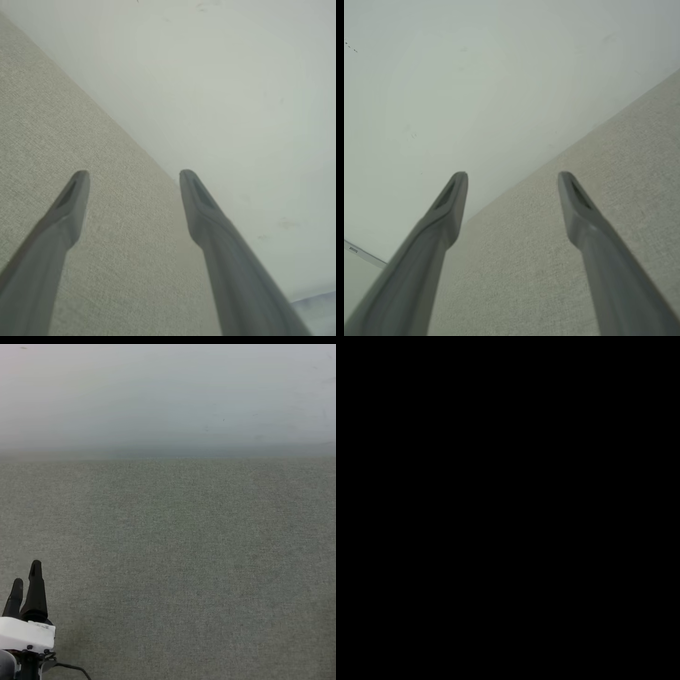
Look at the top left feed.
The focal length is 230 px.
> depth check: point 289,288 beyond point 186,147? Yes or no?
Yes.
> Depth reading at point 294,182?
About 0.748m.
> Give me the depth of point 194,276.
It's roughly 0.353m from the lens.
> Answer this for the image: point 303,203 closer to the camera than point 314,112? Yes or no?
No.
